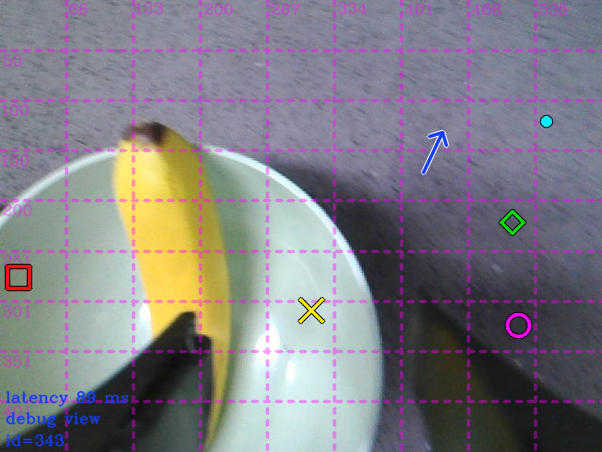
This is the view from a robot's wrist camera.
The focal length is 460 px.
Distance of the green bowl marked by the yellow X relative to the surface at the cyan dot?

Approx. 188 mm

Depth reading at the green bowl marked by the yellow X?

Approx. 260 mm

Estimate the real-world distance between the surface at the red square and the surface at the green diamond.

Approx. 274 mm

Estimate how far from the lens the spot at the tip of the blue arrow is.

Approx. 299 mm

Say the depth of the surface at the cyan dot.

Approx. 293 mm

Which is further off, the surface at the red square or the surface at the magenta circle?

The surface at the magenta circle

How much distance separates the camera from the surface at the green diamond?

Approx. 283 mm

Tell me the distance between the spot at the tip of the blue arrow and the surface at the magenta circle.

Approx. 125 mm

